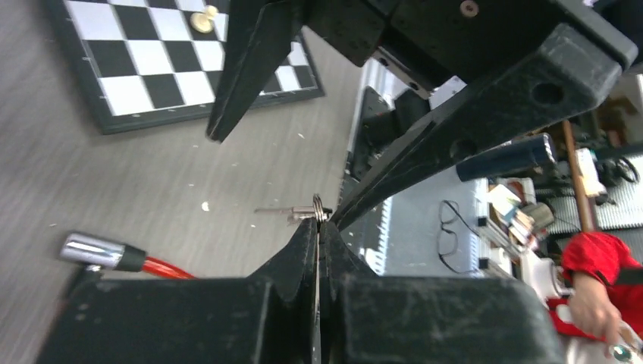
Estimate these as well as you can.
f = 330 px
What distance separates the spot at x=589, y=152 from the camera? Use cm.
260.0
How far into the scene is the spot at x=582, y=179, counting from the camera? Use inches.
98.2
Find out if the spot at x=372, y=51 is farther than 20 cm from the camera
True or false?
false
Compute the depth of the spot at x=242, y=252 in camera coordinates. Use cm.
37.6
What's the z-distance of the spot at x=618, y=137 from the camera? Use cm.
289.8
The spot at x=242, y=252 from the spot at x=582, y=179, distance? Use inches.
117.5
